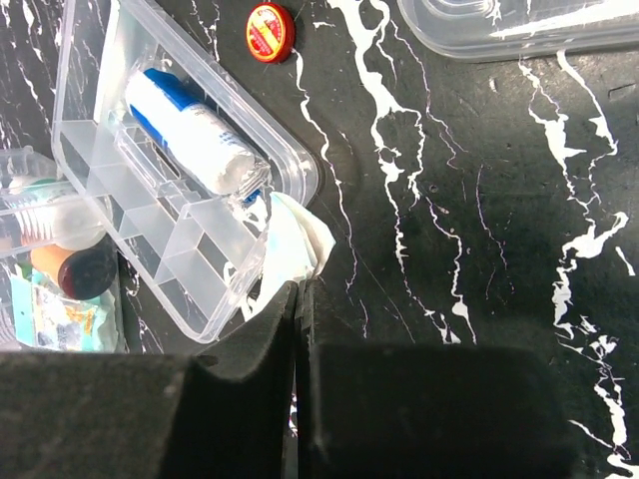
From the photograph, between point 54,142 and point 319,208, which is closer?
point 319,208

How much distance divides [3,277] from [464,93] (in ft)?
1.360

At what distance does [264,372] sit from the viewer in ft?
0.220

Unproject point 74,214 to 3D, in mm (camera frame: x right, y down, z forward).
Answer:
(-189, -23, 300)

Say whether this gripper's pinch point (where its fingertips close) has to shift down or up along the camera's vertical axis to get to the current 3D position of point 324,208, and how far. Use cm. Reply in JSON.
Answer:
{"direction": "up", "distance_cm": 3.5}

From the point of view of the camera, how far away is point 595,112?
12.8 centimetres

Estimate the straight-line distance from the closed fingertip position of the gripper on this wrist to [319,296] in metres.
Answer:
0.031

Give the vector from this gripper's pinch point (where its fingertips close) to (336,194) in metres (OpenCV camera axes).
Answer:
(0.016, -0.041, 0.046)

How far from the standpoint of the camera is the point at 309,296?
4.82 inches

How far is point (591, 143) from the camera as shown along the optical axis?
0.131 metres

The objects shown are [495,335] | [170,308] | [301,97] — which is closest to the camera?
[495,335]

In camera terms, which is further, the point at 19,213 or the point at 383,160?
the point at 19,213

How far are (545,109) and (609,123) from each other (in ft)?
0.065

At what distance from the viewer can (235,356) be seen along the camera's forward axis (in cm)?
7.4

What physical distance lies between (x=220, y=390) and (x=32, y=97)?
427 mm

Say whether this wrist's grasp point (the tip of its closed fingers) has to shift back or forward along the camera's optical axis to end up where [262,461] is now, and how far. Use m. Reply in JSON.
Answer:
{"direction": "back", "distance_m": 0.078}

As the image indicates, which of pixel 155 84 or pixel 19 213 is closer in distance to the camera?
pixel 155 84

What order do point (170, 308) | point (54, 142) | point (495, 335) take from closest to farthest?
1. point (495, 335)
2. point (170, 308)
3. point (54, 142)

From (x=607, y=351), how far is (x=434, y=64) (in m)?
0.128

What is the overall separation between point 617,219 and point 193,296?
23.0 cm

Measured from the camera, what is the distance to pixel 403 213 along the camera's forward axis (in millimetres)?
178

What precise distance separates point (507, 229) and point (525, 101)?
4.8 centimetres

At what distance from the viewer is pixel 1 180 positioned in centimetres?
37.4

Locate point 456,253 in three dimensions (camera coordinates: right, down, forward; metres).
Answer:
(0.059, 0.005, 0.169)

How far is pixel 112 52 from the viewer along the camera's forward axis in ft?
0.816

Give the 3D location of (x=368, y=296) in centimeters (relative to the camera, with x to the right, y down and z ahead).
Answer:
(2.5, 2.7, 20.2)

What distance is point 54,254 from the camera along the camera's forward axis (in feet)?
1.040
